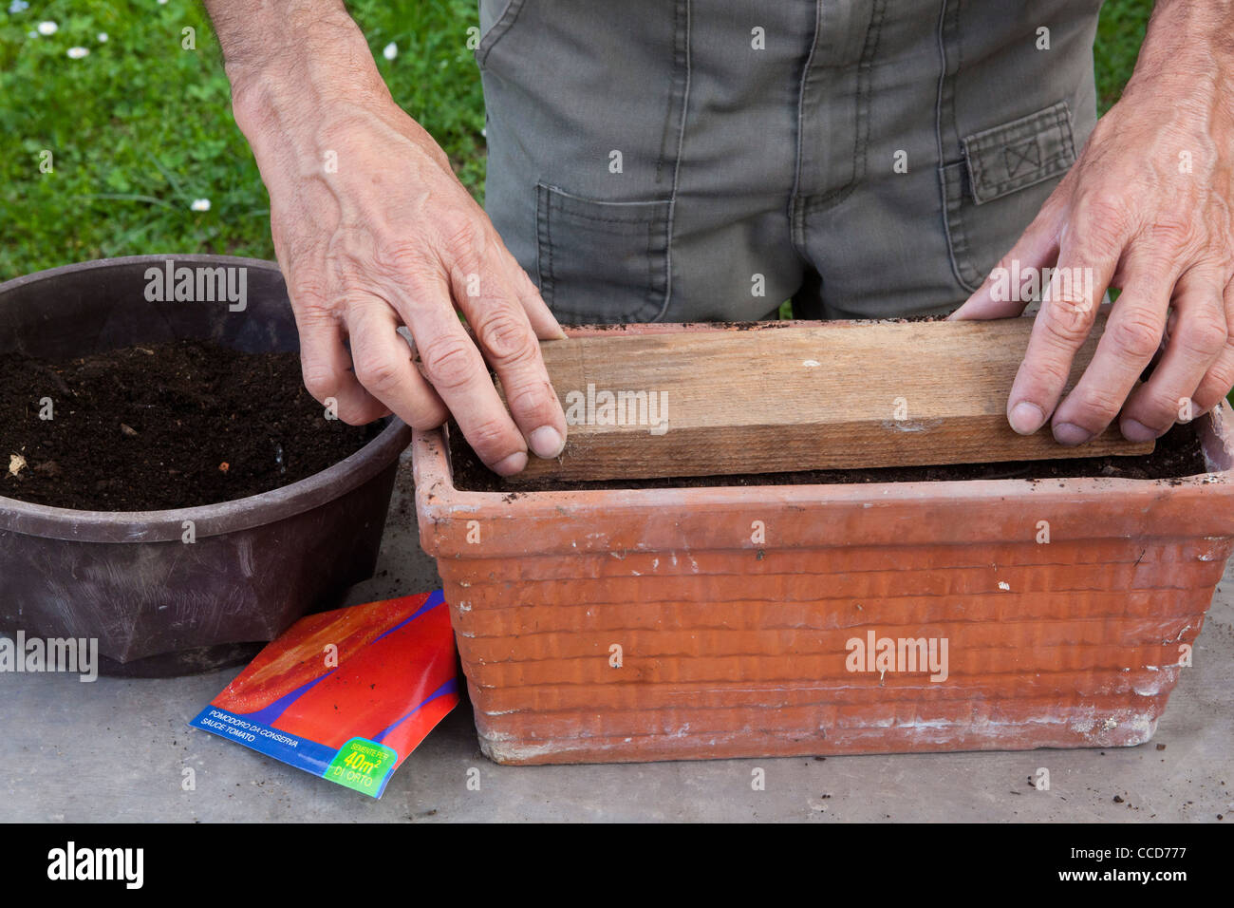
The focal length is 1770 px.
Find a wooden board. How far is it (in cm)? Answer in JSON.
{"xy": [794, 398], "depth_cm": 76.8}
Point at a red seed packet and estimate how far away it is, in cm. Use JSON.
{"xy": [345, 690], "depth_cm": 79.8}
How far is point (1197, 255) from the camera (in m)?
0.748
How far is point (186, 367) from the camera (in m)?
0.908
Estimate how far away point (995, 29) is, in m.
0.895
